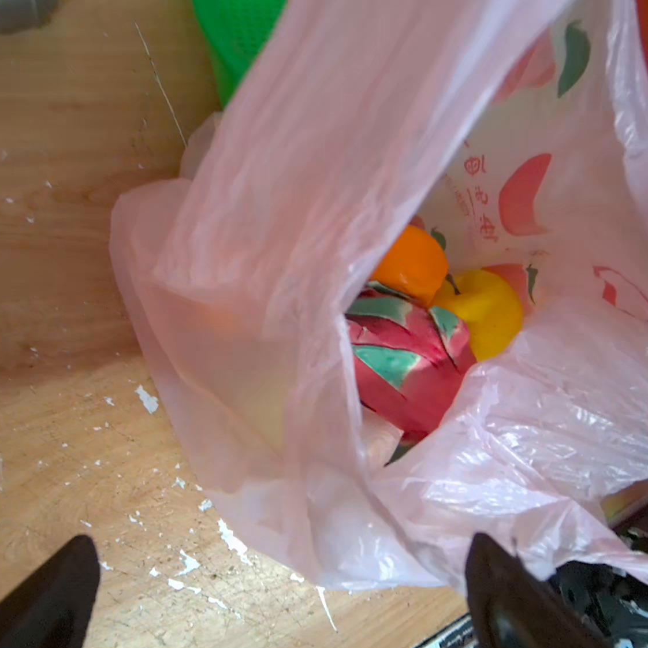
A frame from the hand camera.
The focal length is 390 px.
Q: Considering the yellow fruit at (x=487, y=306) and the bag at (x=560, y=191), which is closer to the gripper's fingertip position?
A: bag
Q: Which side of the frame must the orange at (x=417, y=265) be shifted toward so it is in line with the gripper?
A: left
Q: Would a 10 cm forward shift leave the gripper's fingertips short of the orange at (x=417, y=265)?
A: Yes.
